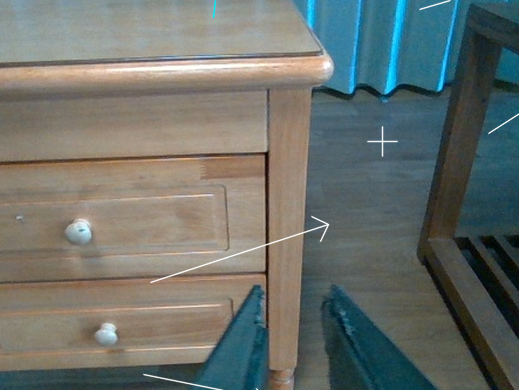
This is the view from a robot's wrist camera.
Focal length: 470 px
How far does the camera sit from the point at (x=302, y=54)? 379 mm
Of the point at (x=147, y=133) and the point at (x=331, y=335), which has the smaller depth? the point at (x=331, y=335)
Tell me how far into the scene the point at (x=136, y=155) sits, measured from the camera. 420 mm
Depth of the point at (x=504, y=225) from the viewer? 999 mm
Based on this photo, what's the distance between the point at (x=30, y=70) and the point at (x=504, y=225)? 962 mm
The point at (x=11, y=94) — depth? 375 mm
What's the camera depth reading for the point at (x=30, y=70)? 366 mm
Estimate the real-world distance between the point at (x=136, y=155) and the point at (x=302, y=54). 170 mm
